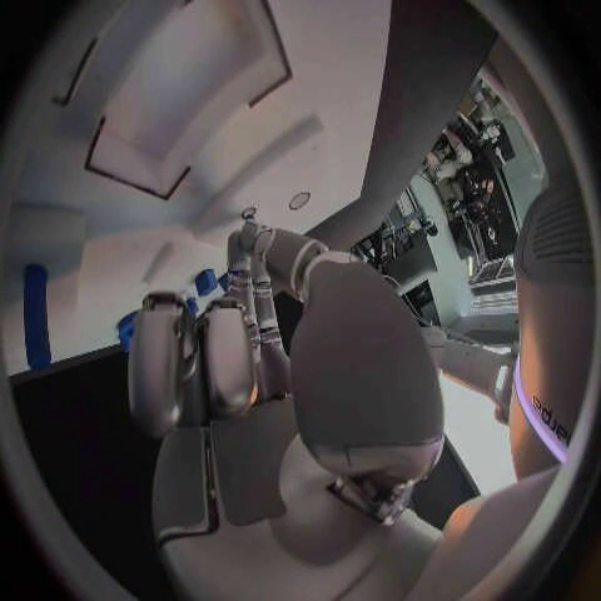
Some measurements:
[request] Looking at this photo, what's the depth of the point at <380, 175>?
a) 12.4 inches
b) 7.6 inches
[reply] b) 7.6 inches
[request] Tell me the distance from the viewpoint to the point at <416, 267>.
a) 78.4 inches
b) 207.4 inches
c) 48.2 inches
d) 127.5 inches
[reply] c) 48.2 inches
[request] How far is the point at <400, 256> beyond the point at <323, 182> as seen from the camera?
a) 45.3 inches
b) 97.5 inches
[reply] a) 45.3 inches
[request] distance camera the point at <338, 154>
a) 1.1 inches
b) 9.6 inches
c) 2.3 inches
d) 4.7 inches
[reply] d) 4.7 inches
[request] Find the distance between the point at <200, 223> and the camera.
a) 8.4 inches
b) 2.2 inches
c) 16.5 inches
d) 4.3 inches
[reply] d) 4.3 inches
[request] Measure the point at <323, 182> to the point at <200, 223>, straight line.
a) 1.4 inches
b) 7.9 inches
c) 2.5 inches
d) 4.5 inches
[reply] d) 4.5 inches
